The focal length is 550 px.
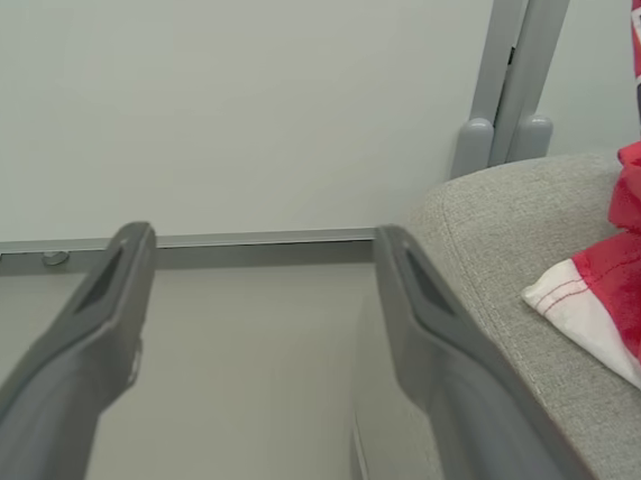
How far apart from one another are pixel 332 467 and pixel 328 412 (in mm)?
61

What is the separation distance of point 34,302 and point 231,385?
308 mm

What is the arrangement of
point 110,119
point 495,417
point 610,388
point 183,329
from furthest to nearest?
point 183,329, point 110,119, point 610,388, point 495,417

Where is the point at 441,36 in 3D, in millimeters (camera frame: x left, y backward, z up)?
(-128, -590, 216)

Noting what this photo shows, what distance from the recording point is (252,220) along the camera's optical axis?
71.7 cm

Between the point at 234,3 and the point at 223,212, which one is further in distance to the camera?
the point at 223,212

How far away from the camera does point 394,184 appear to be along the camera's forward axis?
706 millimetres

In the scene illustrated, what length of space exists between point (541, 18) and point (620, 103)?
156mm

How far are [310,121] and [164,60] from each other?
0.179 meters

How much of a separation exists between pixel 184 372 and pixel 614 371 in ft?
1.623

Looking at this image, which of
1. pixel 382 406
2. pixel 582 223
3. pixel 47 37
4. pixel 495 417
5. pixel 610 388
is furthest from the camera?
pixel 47 37

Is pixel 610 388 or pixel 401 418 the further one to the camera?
pixel 401 418

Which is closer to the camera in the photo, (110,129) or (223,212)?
(110,129)

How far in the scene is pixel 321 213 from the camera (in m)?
0.723

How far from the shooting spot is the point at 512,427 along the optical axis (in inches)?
2.82

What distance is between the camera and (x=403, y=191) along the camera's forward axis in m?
0.715

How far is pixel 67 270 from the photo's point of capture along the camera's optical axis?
2.522 ft

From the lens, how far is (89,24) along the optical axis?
0.525m

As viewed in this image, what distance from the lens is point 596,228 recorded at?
0.325 metres

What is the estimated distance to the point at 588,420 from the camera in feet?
0.820

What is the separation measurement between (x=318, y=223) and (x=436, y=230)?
0.370 metres

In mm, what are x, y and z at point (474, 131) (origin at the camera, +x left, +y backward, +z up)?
(-176, -658, 126)

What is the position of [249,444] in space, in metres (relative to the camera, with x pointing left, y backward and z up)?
(0.075, -0.589, -0.214)
